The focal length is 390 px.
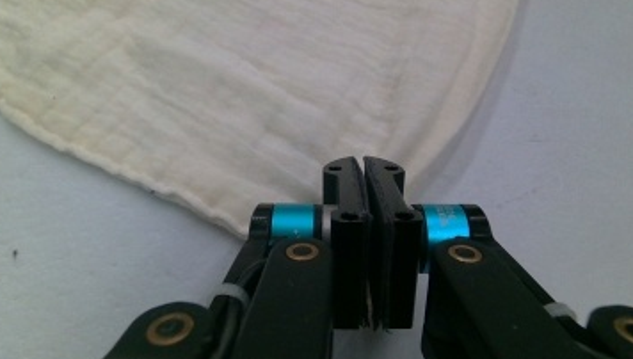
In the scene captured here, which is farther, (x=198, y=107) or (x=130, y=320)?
(x=198, y=107)

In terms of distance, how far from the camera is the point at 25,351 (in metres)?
0.096

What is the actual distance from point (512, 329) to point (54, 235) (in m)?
0.115

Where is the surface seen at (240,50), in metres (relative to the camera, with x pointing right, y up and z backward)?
(-0.028, 0.047, -0.141)

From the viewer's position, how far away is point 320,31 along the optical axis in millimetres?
147

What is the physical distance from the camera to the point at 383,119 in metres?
0.130

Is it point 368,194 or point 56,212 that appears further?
point 56,212

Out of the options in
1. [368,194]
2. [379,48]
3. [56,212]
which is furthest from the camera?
[379,48]

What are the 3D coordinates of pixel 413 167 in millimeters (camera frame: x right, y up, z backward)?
(31, 4, -121)

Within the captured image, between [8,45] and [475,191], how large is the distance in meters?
0.169

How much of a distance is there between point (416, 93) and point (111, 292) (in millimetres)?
113

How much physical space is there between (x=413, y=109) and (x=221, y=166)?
0.067 m

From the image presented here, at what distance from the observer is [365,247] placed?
77 mm

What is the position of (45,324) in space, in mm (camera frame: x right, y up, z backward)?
(-68, -37, -98)

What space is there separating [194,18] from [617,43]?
168 millimetres

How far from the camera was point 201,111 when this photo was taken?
0.421ft

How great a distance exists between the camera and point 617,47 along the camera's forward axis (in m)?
0.150

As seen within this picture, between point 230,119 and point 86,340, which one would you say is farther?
point 230,119

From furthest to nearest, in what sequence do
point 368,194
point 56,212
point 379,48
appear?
point 379,48 → point 56,212 → point 368,194

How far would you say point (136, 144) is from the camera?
0.400 ft

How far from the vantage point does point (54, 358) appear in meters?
0.095

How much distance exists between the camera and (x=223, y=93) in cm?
13.2

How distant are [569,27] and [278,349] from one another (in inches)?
6.77
